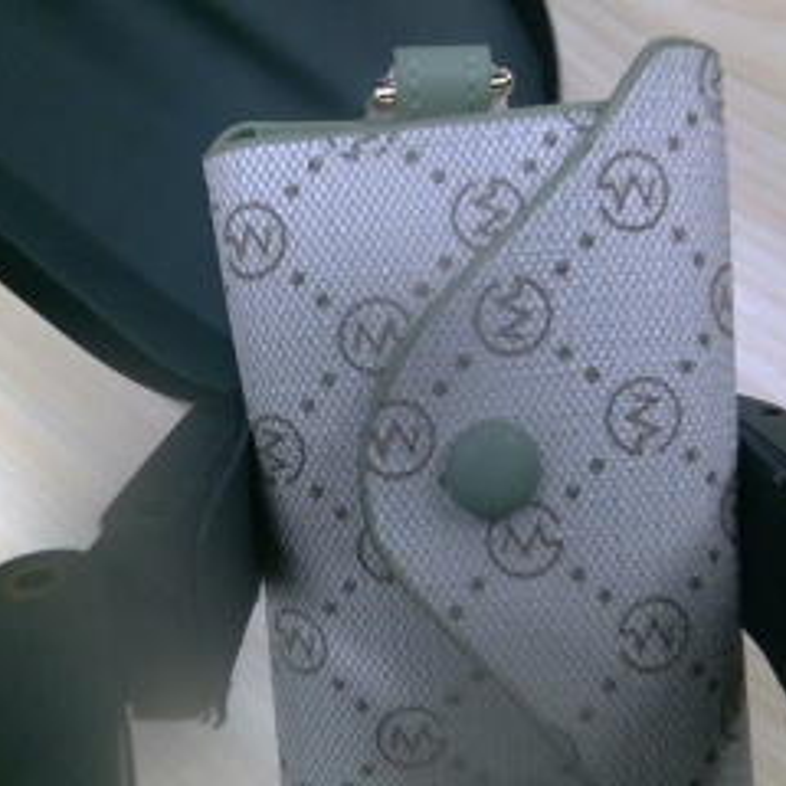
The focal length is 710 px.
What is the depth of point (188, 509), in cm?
7.0
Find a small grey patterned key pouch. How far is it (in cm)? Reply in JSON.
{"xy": [479, 270], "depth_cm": 7.5}
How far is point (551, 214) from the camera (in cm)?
7.4
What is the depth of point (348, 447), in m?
0.08
